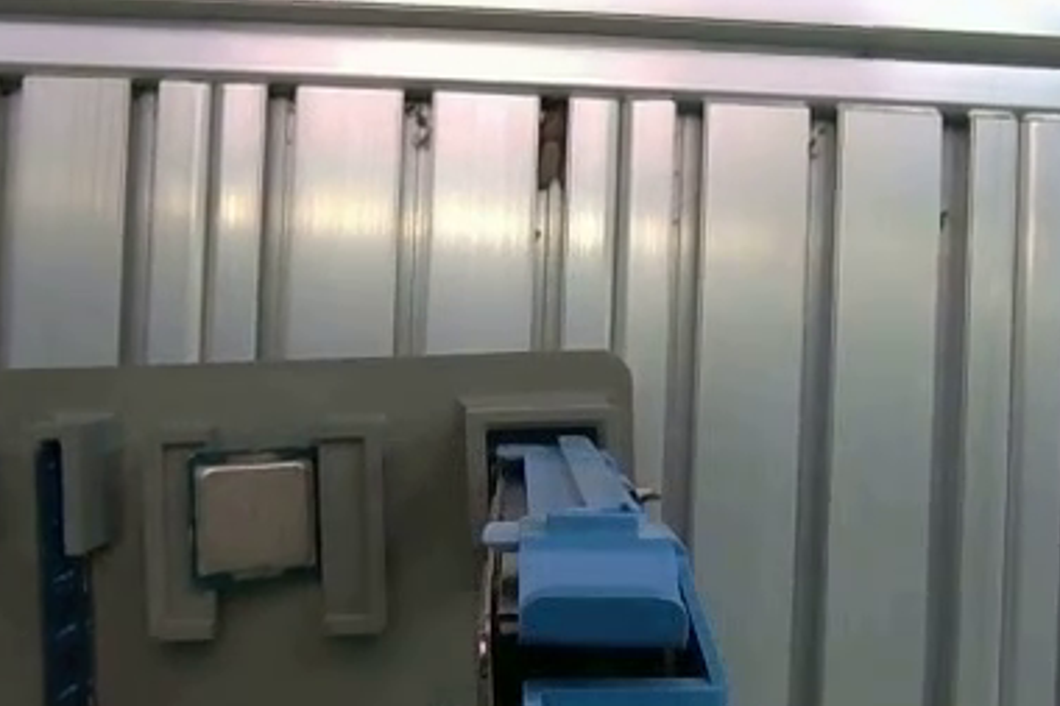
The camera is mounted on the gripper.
Question: what is distance of the grey holder near (324, 422) to the camera
[a] 274.2 cm
[b] 30.7 cm
[c] 63.7 cm
[d] 132.2 cm
Answer: b

Question: Set the gripper width for the square chip near (252, 517): how wide is it?
[a] 5.3 cm
[b] 3.2 cm
Answer: b

Question: How far away from the viewer does the blue rail near (601, 590) sit?
[a] 5.4 cm
[b] 57.6 cm
[c] 11.9 cm
[d] 26.2 cm
Answer: c

Question: how far away is the square chip near (252, 517) from the camera in this shot
[a] 14.4 cm
[b] 30.2 cm
Answer: b

